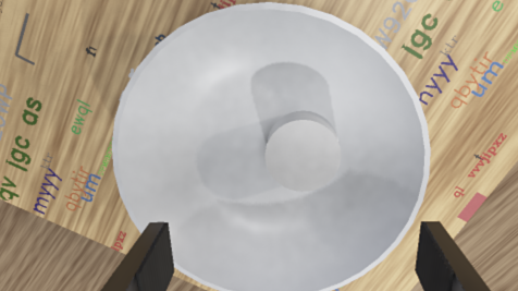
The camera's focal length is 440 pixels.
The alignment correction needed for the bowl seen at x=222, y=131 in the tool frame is 44 millimeters left and 12 millimeters up.
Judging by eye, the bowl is 269 millimeters from the camera.
